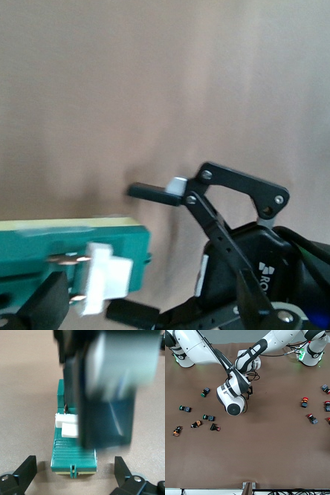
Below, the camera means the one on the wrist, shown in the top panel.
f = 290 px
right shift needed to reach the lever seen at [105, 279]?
No.
